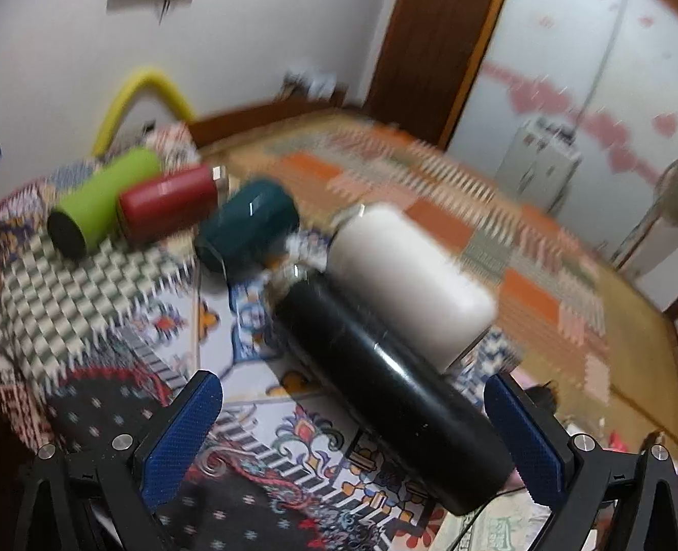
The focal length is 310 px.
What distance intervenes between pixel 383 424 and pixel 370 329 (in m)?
0.058

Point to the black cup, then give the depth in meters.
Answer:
(385, 384), 0.170 meters

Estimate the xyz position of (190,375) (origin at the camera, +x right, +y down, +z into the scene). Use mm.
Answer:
(-107, 70, 200)

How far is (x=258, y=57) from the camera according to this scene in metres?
1.436

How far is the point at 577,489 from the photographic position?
41 mm

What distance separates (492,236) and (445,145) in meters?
1.383

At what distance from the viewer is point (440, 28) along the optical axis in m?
1.877

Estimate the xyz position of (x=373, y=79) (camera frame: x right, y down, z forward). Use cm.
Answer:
(29.6, -179.2, 245.6)

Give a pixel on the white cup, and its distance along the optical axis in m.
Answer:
(411, 277), 0.216 m

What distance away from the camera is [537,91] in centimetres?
138.1

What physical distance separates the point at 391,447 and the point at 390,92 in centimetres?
290.1

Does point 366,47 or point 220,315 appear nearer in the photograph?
point 220,315

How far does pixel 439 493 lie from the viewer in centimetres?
15.0

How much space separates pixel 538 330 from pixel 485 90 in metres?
1.691

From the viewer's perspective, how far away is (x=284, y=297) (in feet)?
0.670

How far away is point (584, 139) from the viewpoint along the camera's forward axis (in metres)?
1.343

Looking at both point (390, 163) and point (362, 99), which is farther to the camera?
point (362, 99)

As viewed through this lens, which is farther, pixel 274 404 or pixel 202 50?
pixel 202 50

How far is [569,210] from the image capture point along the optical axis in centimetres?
161.5
